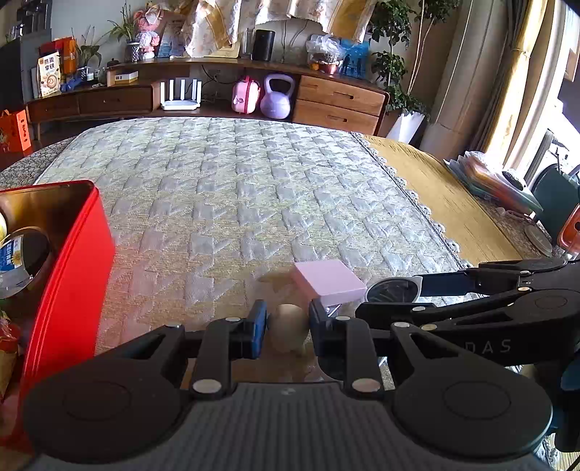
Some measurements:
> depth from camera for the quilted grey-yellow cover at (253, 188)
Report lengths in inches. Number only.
11.4
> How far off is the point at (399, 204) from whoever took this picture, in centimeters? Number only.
32.6
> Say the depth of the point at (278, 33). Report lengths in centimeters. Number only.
134.3
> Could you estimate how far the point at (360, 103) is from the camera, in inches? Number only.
53.7
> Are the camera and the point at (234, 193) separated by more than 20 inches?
Nope
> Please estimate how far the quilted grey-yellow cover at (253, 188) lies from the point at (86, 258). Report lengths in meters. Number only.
0.191
